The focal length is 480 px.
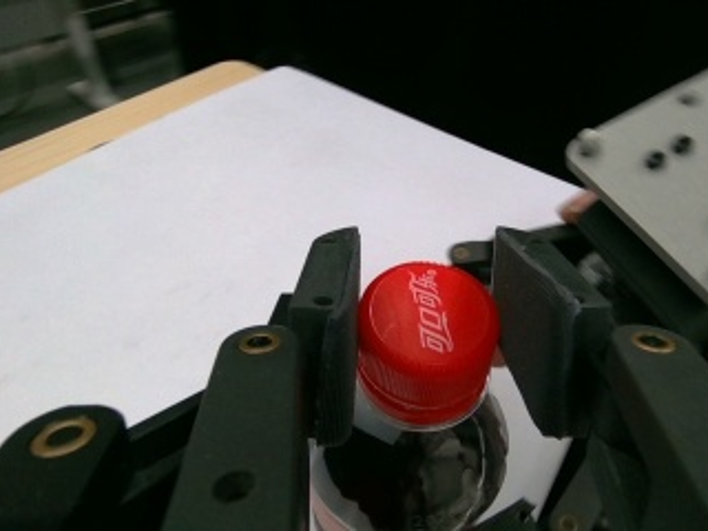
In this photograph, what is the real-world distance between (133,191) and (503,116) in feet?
2.218

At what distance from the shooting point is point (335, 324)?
79mm

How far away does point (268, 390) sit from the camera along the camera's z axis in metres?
0.064

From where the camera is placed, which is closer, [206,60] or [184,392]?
[184,392]

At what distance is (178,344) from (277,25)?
1189 mm

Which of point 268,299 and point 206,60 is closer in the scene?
point 268,299

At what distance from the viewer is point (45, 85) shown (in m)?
1.689

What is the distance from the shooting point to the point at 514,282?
97 millimetres

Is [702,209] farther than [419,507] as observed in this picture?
No

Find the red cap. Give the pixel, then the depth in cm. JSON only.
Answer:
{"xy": [428, 337], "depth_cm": 9.4}

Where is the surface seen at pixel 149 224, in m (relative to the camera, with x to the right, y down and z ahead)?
(-0.173, -0.035, 0.421)

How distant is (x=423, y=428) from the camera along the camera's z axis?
0.330ft

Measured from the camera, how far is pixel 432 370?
0.093 metres

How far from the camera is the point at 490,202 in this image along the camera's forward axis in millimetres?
465

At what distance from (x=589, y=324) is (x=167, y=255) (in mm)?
374

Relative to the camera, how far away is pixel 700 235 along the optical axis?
0.096m

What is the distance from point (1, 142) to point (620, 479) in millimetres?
1802

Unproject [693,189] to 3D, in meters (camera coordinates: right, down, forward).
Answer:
(0.076, -0.017, 0.101)
